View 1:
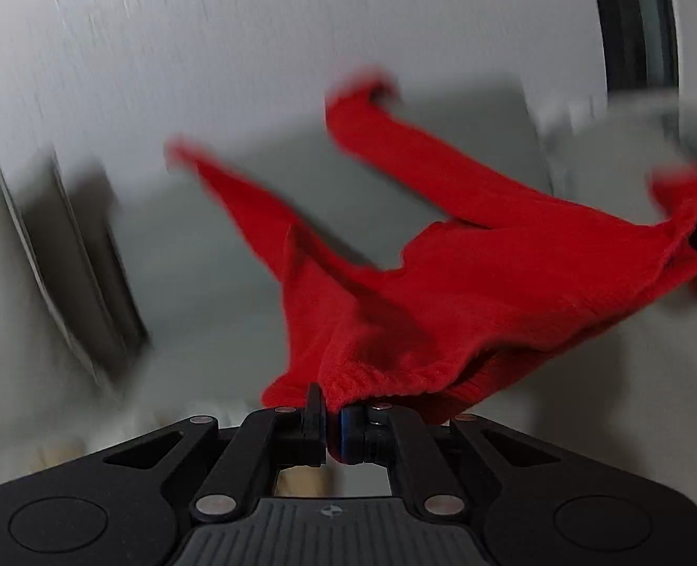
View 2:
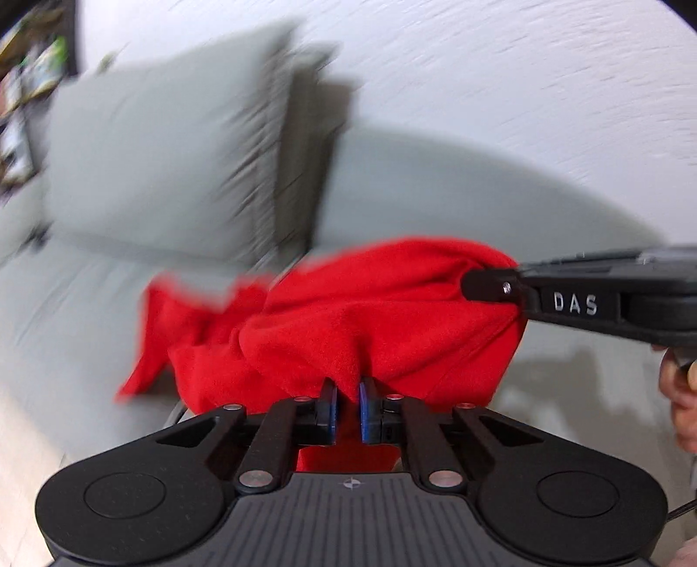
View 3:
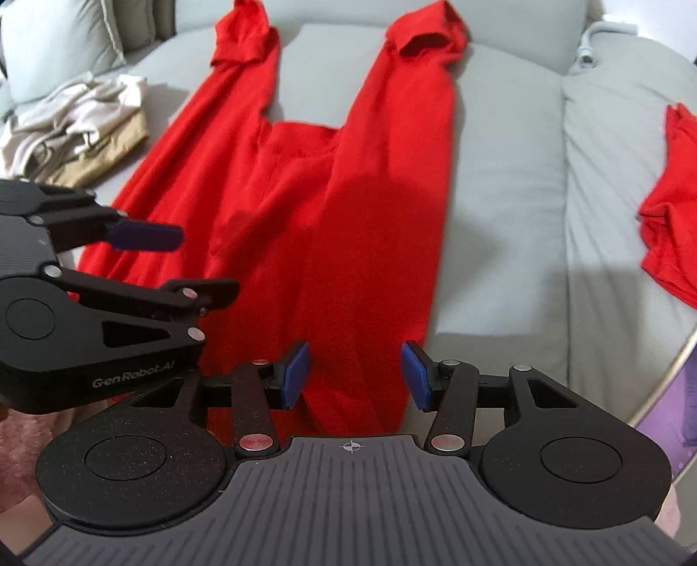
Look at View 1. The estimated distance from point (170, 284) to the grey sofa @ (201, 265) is 8.3 cm.
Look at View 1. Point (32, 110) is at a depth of 59.0 cm.
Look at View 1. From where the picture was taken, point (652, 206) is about 44.9 cm away.
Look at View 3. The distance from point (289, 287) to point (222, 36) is 43.3 cm.
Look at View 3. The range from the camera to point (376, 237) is 24.2 cm.
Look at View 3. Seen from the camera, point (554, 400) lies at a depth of 7.3 cm.
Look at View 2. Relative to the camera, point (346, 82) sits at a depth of 59.8 cm.
